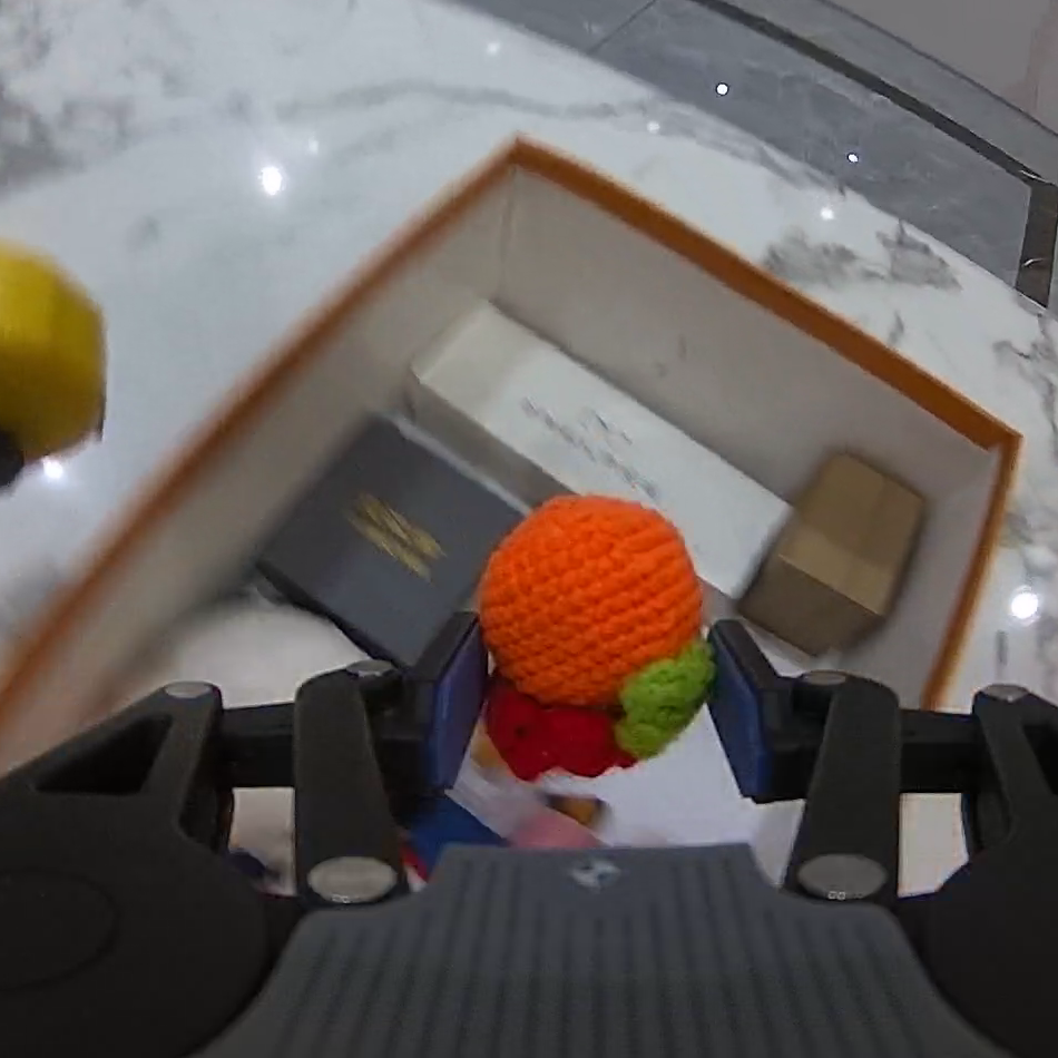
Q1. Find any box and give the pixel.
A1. (981, 535)

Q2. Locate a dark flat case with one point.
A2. (381, 535)

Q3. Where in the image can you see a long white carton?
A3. (590, 436)

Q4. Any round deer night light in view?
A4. No

